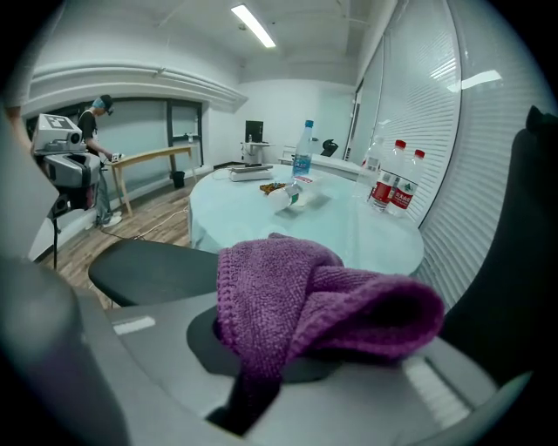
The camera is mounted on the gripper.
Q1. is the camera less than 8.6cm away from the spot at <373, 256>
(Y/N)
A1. N.

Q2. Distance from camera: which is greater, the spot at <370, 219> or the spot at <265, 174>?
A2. spot at <265, 174>

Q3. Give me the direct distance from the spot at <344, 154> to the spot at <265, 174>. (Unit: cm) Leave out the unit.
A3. 331.3

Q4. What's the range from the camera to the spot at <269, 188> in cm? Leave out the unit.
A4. 37.3

